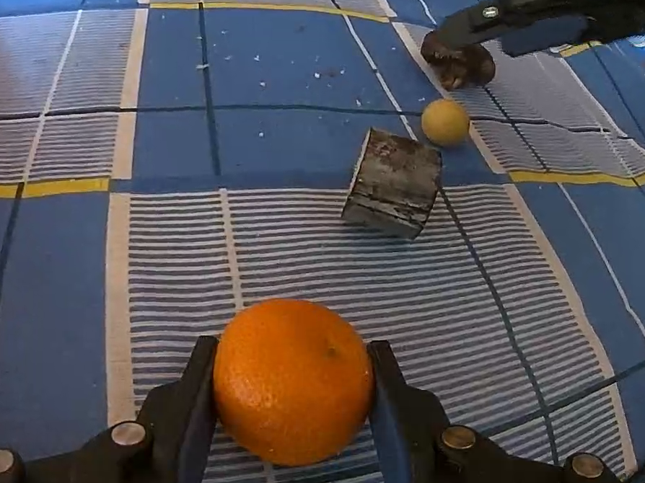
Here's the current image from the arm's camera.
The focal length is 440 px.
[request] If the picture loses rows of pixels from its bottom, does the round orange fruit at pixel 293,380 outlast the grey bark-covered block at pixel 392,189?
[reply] no
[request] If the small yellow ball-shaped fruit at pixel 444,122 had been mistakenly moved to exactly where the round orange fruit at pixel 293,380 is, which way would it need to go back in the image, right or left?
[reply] right
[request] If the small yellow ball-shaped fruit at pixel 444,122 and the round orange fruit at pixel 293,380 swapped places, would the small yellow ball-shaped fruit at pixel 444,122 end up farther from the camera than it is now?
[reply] no
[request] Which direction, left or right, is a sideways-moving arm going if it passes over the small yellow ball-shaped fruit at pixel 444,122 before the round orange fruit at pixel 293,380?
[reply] left
